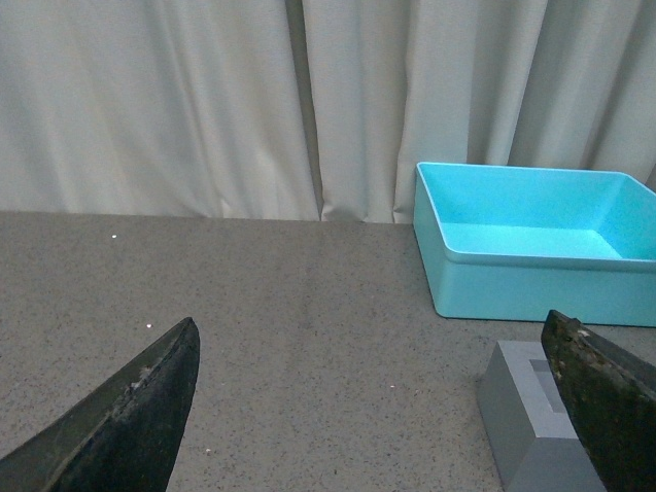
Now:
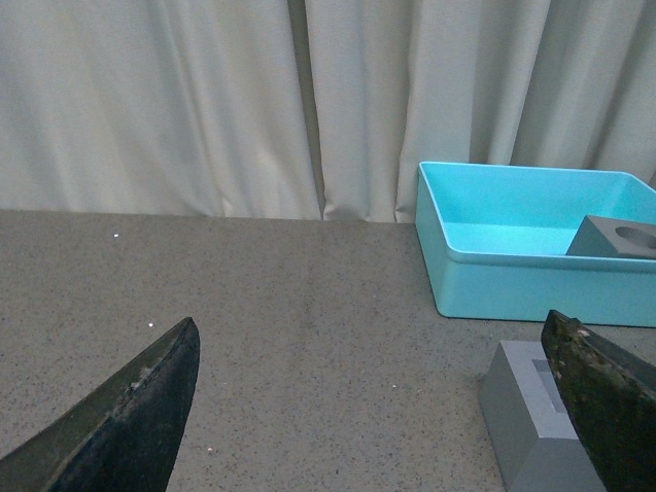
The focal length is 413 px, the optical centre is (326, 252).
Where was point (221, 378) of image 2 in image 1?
[220, 379]
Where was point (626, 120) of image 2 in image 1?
[623, 121]
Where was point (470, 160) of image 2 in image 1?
[467, 160]
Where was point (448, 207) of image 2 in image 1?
[446, 207]
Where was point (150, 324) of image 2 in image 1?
[149, 325]
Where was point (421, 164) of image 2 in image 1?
[419, 164]
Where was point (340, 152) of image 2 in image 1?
[338, 153]
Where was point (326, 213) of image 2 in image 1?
[325, 214]
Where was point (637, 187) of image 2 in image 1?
[634, 187]
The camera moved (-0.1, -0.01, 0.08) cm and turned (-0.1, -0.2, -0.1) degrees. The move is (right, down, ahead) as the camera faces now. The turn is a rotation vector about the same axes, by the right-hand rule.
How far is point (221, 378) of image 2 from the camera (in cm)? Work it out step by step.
In image 1: (220, 379)
Lens distortion: small
Without the rotation = (220, 379) rotated by (0.1, 0.2, 0.1) degrees = (221, 378)
Parallax in x = 221 - 221 = 0 px, too small to triangulate
Depth by eye: about 41.1 cm
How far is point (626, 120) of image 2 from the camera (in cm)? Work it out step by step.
In image 1: (623, 121)
Lens distortion: small
Without the rotation = (623, 121) rotated by (0.1, 0.2, 0.1) degrees = (626, 120)
Parallax in x = 626 - 626 = 0 px, too small to triangulate
Depth by eye: about 60.8 cm
